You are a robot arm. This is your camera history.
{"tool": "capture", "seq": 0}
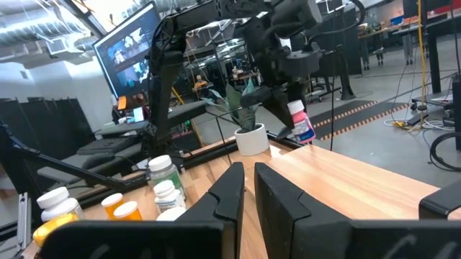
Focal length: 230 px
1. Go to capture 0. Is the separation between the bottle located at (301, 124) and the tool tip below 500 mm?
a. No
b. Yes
b
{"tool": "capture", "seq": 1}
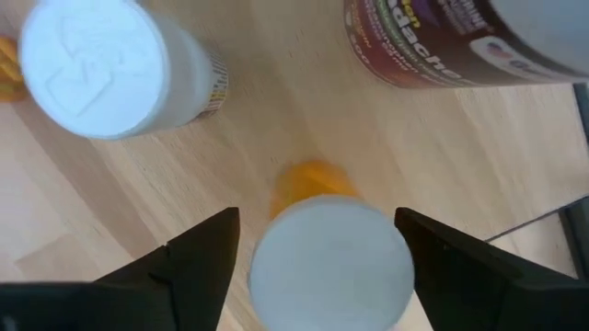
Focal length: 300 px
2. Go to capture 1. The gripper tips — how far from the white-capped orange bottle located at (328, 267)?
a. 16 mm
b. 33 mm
b
